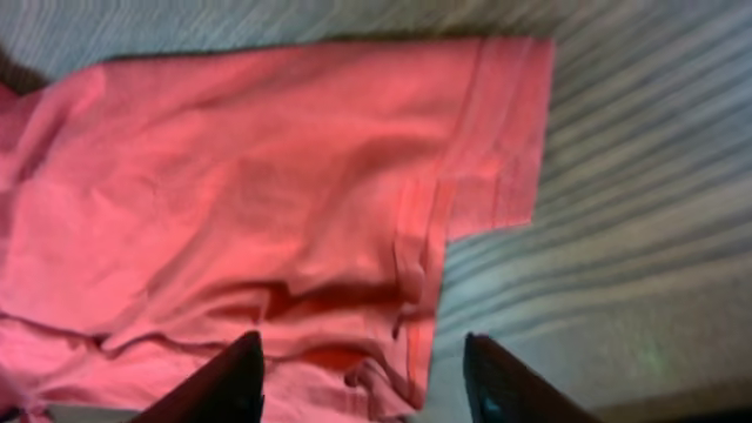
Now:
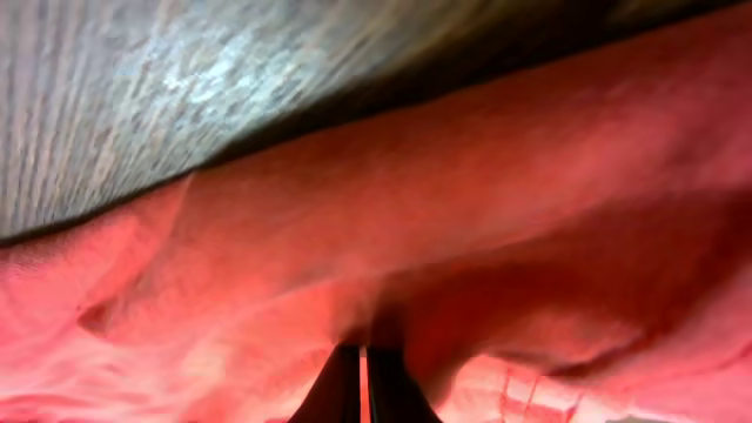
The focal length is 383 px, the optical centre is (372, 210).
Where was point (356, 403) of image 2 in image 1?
on the gripper
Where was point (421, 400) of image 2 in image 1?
on the gripper
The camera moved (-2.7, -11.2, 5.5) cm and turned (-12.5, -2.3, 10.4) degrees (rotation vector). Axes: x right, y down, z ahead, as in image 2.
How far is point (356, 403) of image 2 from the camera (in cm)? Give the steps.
Same point in image 1: it moves with the camera, so can't triangulate
Depth ~ 6.3 cm
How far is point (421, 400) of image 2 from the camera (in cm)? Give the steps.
Same point in image 1: it moves with the camera, so can't triangulate
Depth ~ 6.1 cm
